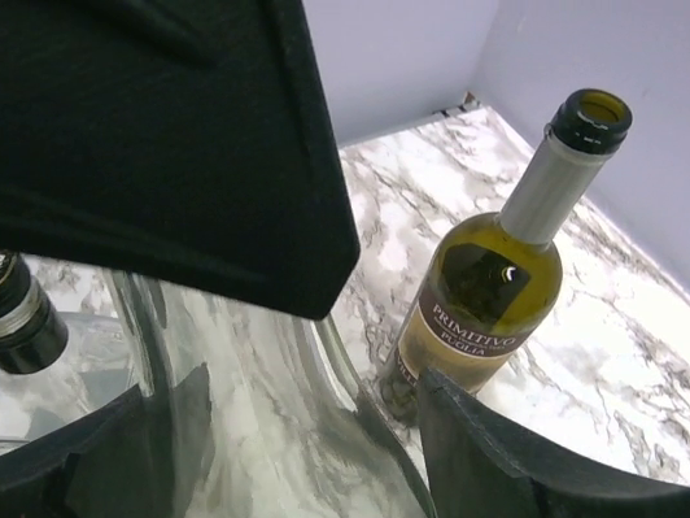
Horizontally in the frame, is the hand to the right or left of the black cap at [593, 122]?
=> Left.
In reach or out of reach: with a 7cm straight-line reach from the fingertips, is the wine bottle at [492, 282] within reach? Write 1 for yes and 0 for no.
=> 0
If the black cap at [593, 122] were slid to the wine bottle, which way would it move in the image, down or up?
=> Down.
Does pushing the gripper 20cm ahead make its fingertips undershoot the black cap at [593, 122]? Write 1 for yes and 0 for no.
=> 0
